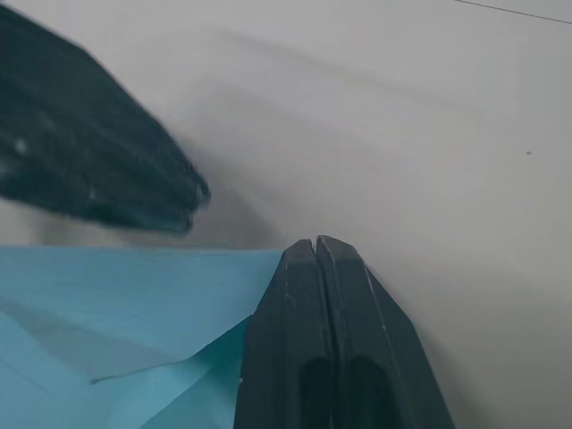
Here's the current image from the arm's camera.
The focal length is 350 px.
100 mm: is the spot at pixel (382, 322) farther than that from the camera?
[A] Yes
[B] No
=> B
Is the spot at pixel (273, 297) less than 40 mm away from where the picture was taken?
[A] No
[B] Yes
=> A
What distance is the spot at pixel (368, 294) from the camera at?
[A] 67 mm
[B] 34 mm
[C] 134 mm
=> A
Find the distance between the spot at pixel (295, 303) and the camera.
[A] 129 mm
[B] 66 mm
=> B
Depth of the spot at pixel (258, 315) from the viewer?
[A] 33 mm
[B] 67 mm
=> B
